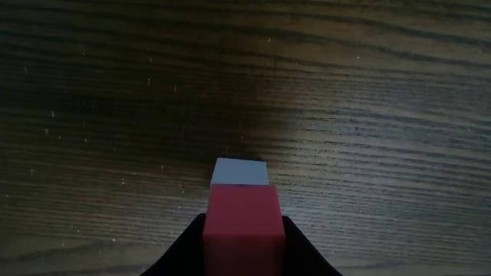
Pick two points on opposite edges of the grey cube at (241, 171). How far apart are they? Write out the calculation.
Actual span ≈ 2.5 cm
Edge pixels: (213, 171), (266, 171)
Span in pixels = 266 - 213 = 53 px
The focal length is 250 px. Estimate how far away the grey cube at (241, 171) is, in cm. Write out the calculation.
Depth = focal length * actual span / span in pixels = 250 * 2.5 / 53 = 11.8 cm
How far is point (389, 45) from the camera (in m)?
0.111
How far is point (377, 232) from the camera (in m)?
0.144
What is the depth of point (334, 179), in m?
0.133
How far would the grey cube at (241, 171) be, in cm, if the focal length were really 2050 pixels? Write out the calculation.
Depth = focal length * actual span / span in pixels = 2050 * 2.5 / 53 = 96.7 cm
